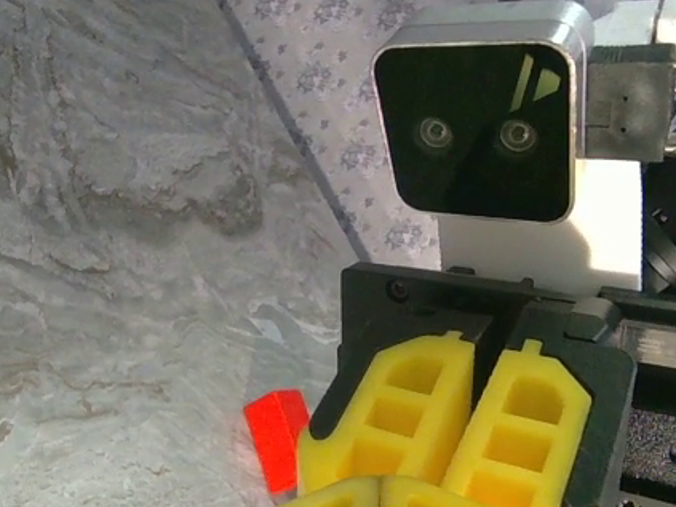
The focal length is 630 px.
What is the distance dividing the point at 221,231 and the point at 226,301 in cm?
7.1

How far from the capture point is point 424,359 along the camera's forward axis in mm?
129

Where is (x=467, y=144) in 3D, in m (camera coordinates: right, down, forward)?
(0.027, -0.023, 0.132)

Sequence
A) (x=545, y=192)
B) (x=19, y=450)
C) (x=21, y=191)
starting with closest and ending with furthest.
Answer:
(x=545, y=192) < (x=19, y=450) < (x=21, y=191)

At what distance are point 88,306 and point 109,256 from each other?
1.71 inches

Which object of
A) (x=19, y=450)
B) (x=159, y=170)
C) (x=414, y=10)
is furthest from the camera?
(x=414, y=10)

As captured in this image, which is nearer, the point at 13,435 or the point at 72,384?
the point at 13,435

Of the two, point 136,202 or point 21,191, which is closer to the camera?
point 21,191

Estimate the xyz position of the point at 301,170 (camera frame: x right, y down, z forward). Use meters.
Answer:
(-0.040, -0.092, 0.702)

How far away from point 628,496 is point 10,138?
1.230 ft

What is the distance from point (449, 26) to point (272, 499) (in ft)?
1.124

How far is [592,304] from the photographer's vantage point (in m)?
0.138

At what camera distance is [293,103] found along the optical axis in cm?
82.6

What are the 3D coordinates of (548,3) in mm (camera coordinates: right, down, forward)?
(43, -51, 126)

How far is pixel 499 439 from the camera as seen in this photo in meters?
0.110

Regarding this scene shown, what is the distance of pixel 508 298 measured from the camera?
147mm

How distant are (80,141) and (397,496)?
1.338 ft

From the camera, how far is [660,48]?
0.120 metres

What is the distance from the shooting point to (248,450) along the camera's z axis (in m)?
0.403

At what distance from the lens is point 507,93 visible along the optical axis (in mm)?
123

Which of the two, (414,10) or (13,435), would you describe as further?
(414,10)

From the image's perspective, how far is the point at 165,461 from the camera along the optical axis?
34.5 centimetres

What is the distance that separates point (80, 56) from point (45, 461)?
312 millimetres
